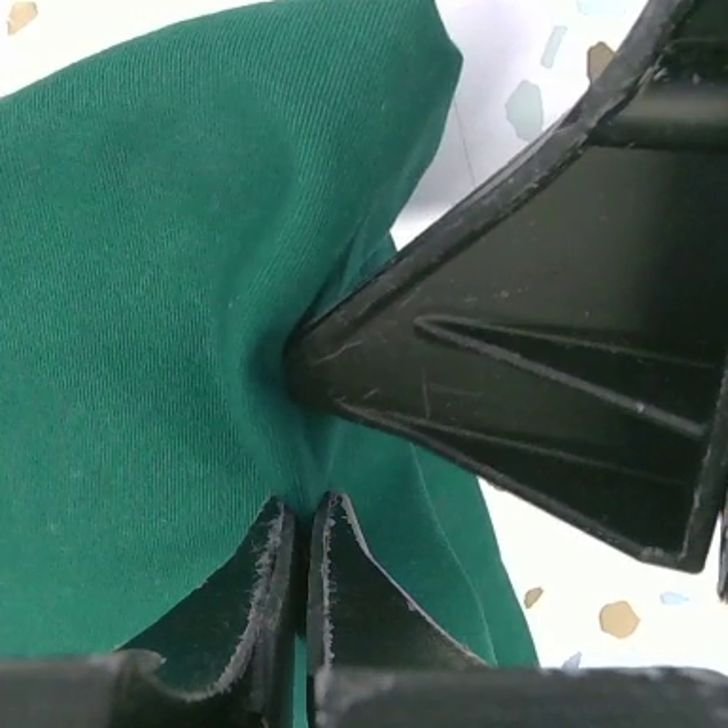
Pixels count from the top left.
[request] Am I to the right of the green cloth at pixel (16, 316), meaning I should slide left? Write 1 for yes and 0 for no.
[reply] 1
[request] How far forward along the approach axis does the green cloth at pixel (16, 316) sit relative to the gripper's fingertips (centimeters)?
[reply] around 2.4 centimeters
